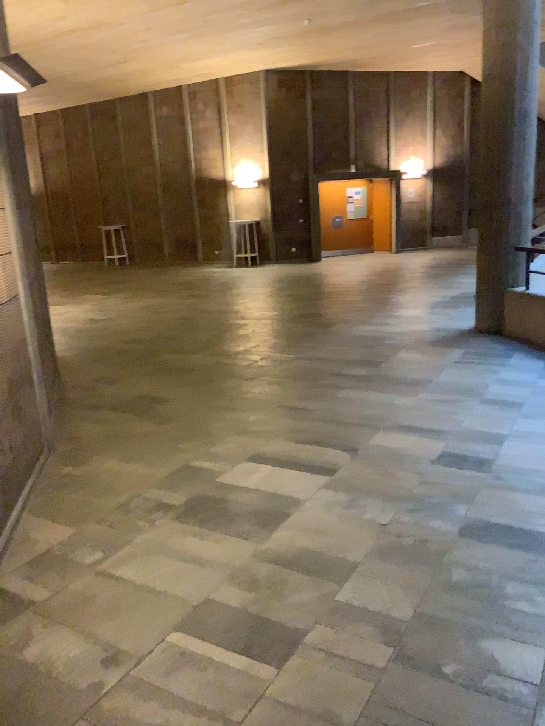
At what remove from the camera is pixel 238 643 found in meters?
2.12

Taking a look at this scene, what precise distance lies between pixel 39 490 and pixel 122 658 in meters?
1.56

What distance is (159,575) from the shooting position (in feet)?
8.39

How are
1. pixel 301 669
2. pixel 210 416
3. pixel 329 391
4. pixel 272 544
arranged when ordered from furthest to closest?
pixel 329 391
pixel 210 416
pixel 272 544
pixel 301 669

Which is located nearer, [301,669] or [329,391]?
[301,669]

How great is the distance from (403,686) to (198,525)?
4.36ft

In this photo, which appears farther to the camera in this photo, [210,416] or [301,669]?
[210,416]

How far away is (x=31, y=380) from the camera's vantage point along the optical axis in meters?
3.54

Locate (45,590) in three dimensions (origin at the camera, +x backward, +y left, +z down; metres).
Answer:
(-2.50, 0.94, 0.98)

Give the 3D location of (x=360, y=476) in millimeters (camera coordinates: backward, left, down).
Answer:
(-3385, -500, 681)

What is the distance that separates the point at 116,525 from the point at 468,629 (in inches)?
67.5

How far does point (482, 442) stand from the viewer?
373 centimetres

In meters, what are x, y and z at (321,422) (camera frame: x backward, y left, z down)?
(-4.26, -0.35, 0.48)

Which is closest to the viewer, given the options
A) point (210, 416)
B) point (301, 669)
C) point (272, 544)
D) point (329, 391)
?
point (301, 669)

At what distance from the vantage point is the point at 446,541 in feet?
8.80

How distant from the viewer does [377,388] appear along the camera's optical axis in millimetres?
4891

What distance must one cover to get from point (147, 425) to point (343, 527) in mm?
1979

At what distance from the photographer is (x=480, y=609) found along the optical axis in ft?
7.29

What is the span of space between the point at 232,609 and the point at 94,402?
2.94m

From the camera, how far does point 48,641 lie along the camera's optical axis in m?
2.19

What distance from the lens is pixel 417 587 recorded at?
93.6 inches

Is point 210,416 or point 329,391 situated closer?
point 210,416

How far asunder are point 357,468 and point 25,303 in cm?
217
